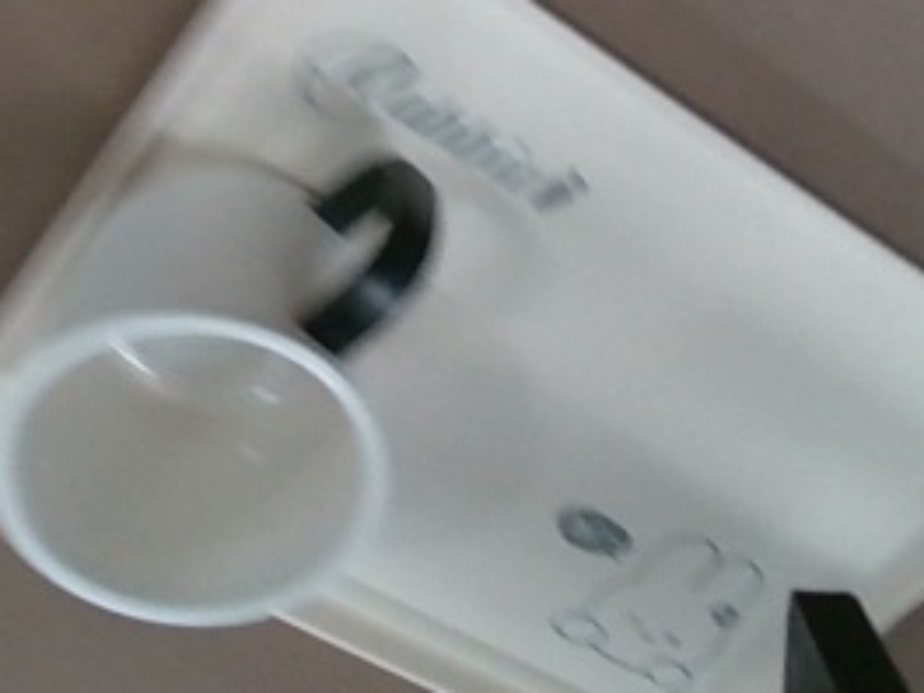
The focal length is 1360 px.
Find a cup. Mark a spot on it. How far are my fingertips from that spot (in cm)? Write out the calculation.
Where the fingertips would meet: pixel (384, 664), depth ≈ 16.4 cm
Cup: pixel (183, 453), depth ≈ 40.4 cm
Ahead = object depth - fingertip depth = 40.4 - 16.4 = 24.0 cm
Right of the fingertips ≈ -7.5 cm
Down from the fingertips ≈ 2.8 cm
Total distance = √(ahead² + right² + down²) = √(24.0² + (-7.5)² + 2.8²) = 25.3 cm
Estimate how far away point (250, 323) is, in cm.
31.0
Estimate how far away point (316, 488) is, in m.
0.371
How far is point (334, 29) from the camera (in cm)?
36.4
